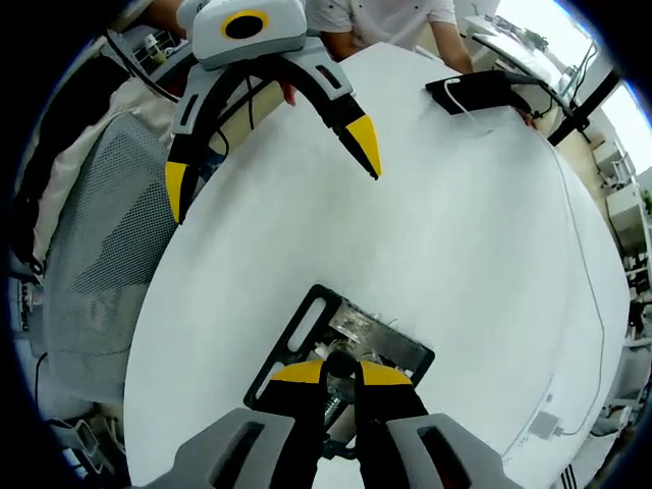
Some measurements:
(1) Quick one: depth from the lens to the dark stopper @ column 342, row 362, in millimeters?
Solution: Roughly 118 millimeters from the viewpoint.
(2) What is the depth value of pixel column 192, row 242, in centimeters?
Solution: 20.8 centimeters, roughly.
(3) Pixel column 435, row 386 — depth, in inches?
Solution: 7.0 inches from the camera.
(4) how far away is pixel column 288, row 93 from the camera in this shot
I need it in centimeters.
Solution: Maybe 16.3 centimeters.
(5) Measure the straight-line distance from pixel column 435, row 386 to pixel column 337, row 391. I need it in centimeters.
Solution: I'd say 11.1 centimeters.
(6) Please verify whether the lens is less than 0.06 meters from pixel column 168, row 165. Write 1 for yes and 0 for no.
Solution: 0
